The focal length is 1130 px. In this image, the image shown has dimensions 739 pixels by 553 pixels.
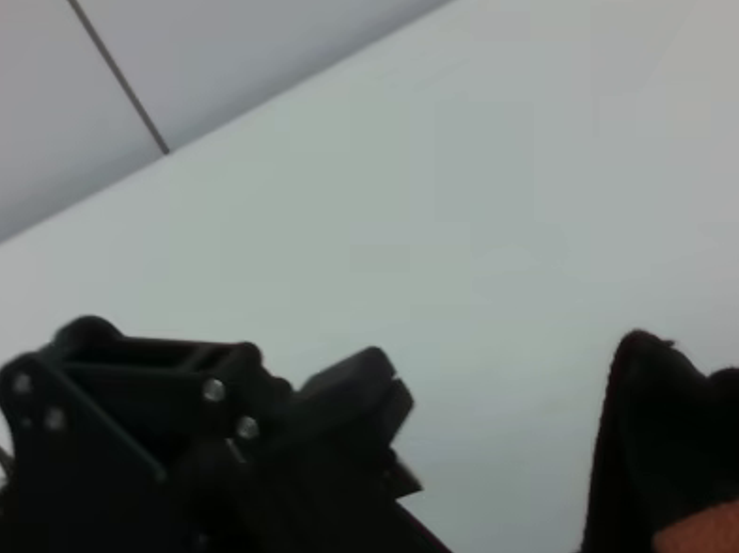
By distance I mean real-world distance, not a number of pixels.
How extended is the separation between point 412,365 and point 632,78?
185 mm

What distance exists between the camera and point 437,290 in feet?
1.59

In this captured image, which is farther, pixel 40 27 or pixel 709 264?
pixel 40 27

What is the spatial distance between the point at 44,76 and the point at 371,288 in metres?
0.22

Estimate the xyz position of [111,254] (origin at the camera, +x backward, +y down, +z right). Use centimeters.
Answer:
(-58.5, -1.1, -13.2)

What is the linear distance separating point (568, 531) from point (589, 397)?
2.23 inches

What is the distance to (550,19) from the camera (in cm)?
59.6

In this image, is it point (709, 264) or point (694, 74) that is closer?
point (709, 264)

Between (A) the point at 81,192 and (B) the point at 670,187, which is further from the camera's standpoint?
(A) the point at 81,192

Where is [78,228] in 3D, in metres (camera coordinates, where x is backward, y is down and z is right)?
(-0.612, -0.026, -0.156)

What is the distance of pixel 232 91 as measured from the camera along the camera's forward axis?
635 millimetres

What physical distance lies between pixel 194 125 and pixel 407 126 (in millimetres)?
133

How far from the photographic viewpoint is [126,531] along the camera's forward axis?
21.7cm

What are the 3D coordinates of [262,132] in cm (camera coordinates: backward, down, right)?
(-61.5, -7.7, -5.8)

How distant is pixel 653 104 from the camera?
20.55 inches

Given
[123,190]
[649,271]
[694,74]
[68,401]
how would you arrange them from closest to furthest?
[68,401]
[649,271]
[694,74]
[123,190]

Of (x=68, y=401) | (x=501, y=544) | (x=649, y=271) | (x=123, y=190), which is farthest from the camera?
(x=123, y=190)

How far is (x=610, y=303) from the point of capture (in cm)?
44.7

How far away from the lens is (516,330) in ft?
1.49

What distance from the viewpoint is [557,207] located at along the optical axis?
1.624ft

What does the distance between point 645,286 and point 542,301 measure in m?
0.04

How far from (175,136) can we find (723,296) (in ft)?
1.08

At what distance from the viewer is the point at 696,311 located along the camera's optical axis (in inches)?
16.97
